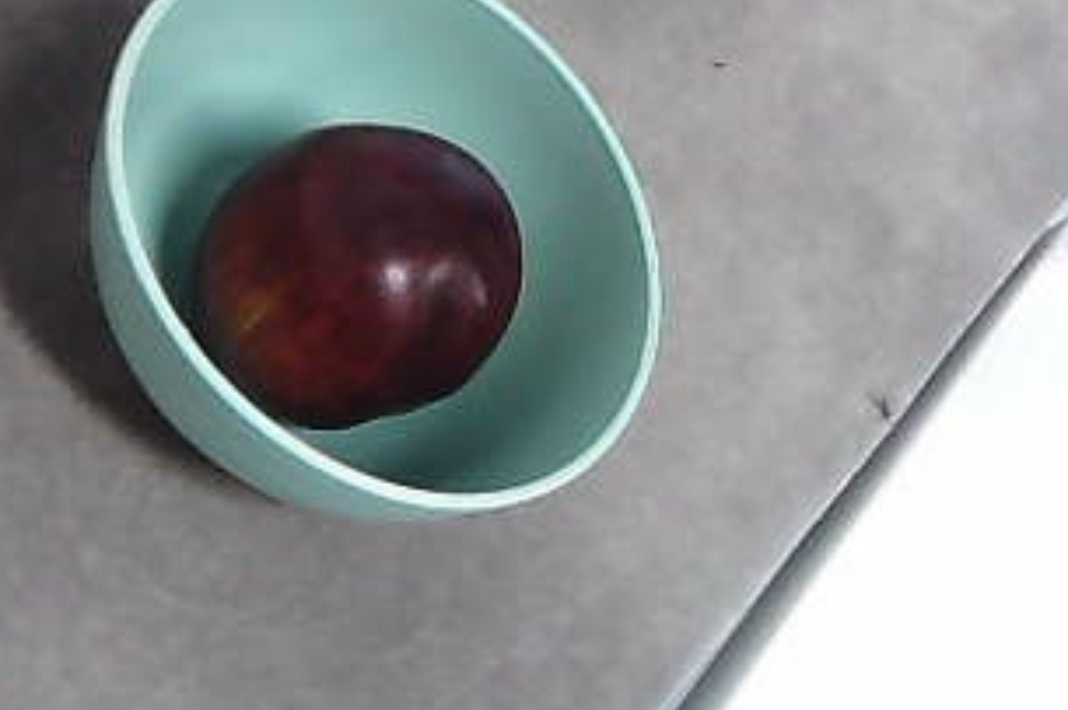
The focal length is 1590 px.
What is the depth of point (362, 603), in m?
0.339
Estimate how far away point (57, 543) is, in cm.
30.8
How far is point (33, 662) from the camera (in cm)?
29.9
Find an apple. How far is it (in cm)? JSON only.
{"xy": [362, 253], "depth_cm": 29.4}
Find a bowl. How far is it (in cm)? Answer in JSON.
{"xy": [285, 36], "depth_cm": 33.5}
